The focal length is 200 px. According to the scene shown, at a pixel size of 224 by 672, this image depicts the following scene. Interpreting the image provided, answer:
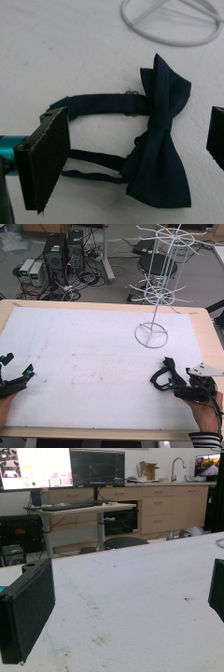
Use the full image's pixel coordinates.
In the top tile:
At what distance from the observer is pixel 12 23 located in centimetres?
24.6

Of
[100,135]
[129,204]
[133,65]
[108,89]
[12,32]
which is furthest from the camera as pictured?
[12,32]

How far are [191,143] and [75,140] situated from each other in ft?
0.311

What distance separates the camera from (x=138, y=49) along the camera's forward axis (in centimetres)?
22.9

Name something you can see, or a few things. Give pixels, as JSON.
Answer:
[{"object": "dark bow tie", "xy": [160, 140]}]

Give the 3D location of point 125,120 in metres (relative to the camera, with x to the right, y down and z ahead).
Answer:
(0.012, 0.008, 0.176)

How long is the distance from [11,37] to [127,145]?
18.0cm

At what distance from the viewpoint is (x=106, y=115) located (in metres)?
0.178

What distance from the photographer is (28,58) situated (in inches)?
8.38

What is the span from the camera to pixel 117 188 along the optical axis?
0.143m

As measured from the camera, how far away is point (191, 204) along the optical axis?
0.139m

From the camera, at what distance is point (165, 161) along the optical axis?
0.137 metres

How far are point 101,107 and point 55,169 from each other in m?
0.096

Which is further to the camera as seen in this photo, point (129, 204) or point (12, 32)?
point (12, 32)

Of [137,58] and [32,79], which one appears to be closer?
[32,79]

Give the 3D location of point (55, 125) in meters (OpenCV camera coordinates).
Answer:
(-0.024, 0.006, 0.085)

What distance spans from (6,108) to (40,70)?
51 mm

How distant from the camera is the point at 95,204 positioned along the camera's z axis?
5.39 inches
